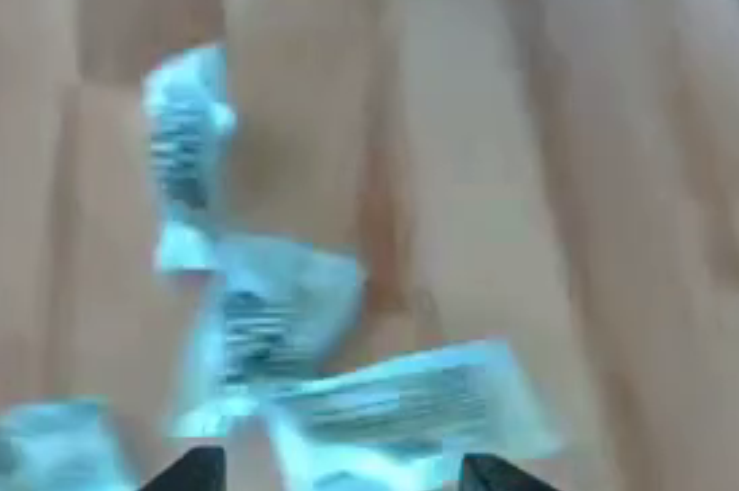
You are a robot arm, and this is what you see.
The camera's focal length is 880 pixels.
Prompt: Please report the distance between the lens and the packet at (x=373, y=430).
A: 195mm B: 134mm
Response: A

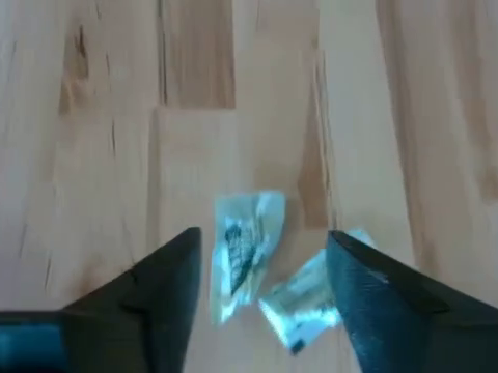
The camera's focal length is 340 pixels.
Prompt: Please report the distance between the lens and the packet at (x=249, y=212).
A: 158mm B: 92mm C: 271mm D: 54mm
Response: A

